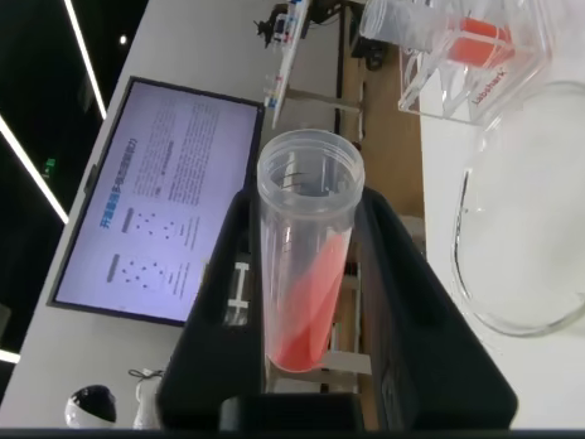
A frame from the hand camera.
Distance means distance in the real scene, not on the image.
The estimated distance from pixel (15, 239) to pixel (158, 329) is 2.24 metres.
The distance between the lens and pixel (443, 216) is 0.38 metres.
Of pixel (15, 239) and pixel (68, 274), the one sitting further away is pixel (15, 239).
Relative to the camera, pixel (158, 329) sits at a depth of 2.96 metres.
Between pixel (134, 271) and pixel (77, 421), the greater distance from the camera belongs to pixel (134, 271).
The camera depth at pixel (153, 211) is 2.97 metres.
